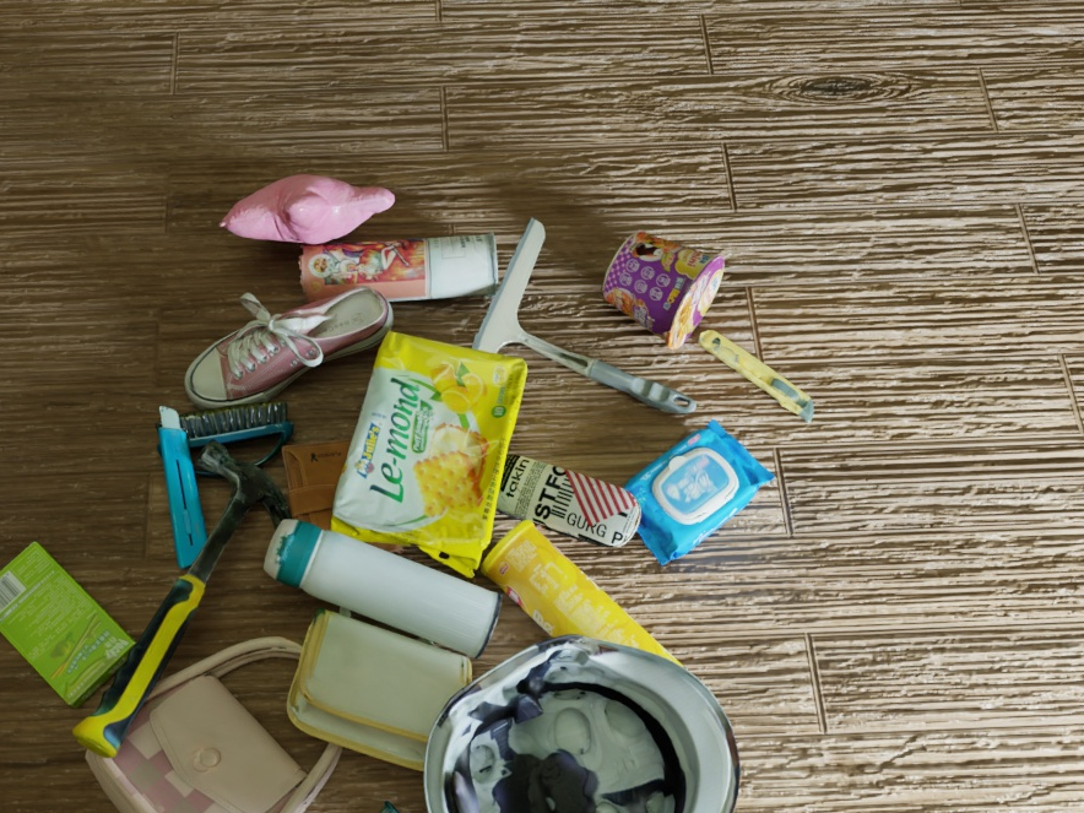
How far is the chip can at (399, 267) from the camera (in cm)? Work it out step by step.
Opposite edges: (300, 277), (497, 264)
True size across the view ~ 21.9 cm
Size in pixels = sqrt((497 - 300)**2 + (277 - 264)**2) = 197 px
Focal length ~ 1130 px
Distance from the camera = focal length * true size / size in pixels = 1130 * 21.9 / 197 = 125.6 cm
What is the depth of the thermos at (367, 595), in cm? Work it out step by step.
Opposite edges: (269, 542), (493, 630)
True size across the view ~ 22.9 cm
Size in pixels = sqrt((493 - 269)**2 + (630 - 542)**2) = 241 px
Distance from the camera = focal length * true size / size in pixels = 1130 * 22.9 / 241 = 107.4 cm
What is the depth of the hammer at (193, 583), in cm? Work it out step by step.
Opposite edges: (249, 462), (113, 757)
True size across the view ~ 30.8 cm
Size in pixels = sqrt((249 - 113)**2 + (757 - 462)**2) = 325 px
Distance from the camera = focal length * true size / size in pixels = 1130 * 30.8 / 325 = 107.1 cm
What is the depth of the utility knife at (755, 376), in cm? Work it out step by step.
Opposite edges: (701, 332), (813, 414)
True size across the view ~ 15.2 cm
Size in pixels = sqrt((813 - 701)**2 + (414 - 332)**2) = 139 px
Distance from the camera = focal length * true size / size in pixels = 1130 * 15.2 / 139 = 123.6 cm
